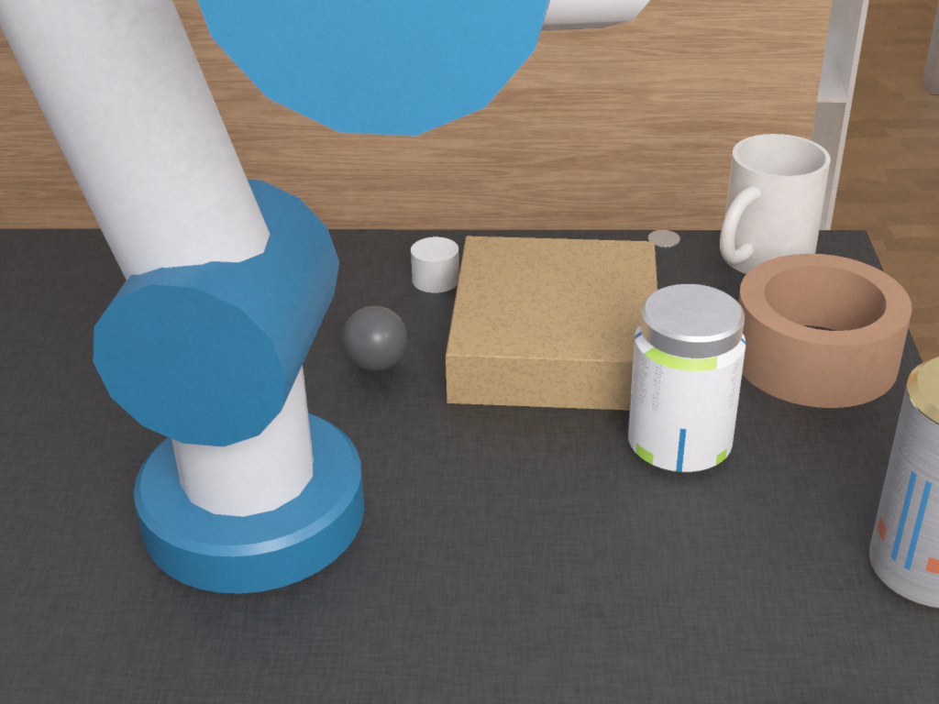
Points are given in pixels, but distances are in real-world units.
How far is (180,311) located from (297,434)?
116mm

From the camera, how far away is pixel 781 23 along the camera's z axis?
1153mm

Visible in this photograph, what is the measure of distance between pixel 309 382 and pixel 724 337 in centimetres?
27.9

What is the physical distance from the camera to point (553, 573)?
0.695m

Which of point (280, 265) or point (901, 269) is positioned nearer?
point (280, 265)

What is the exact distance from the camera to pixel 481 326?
81.9 cm

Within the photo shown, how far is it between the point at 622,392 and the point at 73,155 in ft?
1.214

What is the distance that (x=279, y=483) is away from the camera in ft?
2.239

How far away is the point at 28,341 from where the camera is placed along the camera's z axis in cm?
88.2

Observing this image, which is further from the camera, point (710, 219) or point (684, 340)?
point (710, 219)

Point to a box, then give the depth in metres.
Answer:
(547, 322), 0.822 metres

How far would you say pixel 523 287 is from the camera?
2.808 ft

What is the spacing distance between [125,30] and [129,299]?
12.2cm

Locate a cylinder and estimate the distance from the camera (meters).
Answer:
(435, 264), 0.909 meters

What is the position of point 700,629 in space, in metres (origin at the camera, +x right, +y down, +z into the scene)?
(0.118, 0.142, 0.661)

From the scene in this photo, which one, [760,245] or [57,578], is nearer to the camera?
[57,578]

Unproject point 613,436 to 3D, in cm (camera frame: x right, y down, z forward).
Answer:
(8.8, 5.2, 78.8)

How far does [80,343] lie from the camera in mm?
879

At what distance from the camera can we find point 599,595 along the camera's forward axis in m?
0.682
